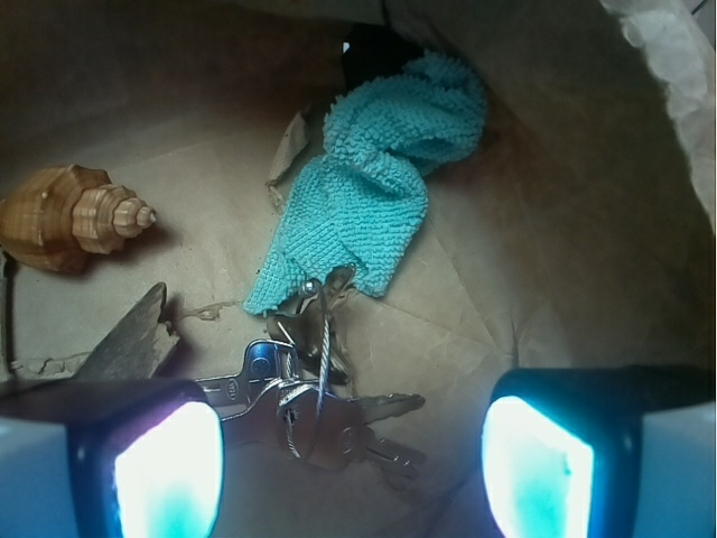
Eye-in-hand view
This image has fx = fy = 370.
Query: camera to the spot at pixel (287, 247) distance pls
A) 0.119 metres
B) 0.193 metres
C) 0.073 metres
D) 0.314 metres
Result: A) 0.119 metres
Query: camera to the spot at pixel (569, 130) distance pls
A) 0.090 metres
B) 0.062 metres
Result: A) 0.090 metres
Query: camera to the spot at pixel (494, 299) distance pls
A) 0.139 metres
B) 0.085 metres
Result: A) 0.139 metres
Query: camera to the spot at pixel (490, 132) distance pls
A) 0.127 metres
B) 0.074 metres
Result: A) 0.127 metres
